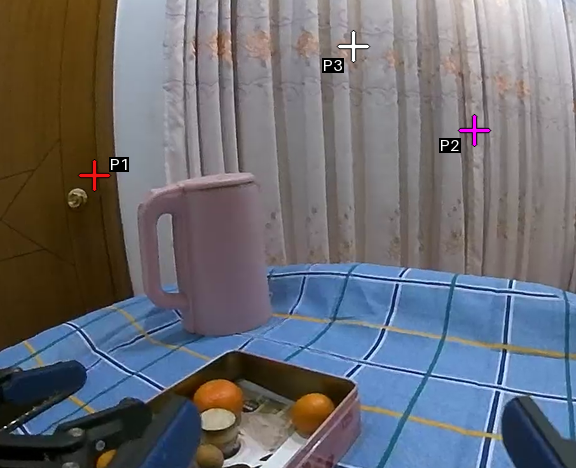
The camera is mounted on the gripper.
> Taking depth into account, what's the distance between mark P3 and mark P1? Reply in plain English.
A straight line from mark P3 to mark P1 would be 961 mm long.
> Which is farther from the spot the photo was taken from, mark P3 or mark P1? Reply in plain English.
Seen from the camera, of mark P3 and mark P1 the further one is mark P3.
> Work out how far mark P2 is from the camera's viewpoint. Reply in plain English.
The camera's distance to mark P2 comes out to 1453 mm.
